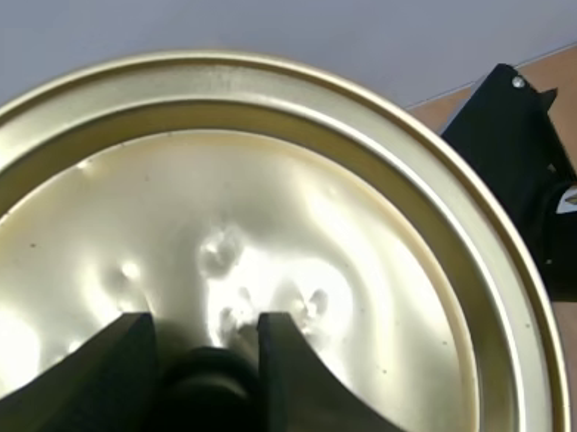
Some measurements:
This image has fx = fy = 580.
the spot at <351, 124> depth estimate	146 millimetres
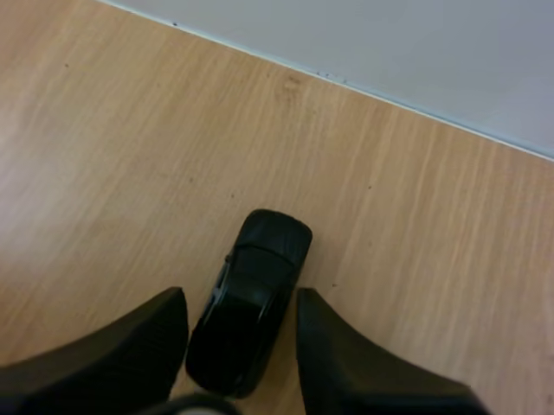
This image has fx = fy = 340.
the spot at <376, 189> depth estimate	147 millimetres
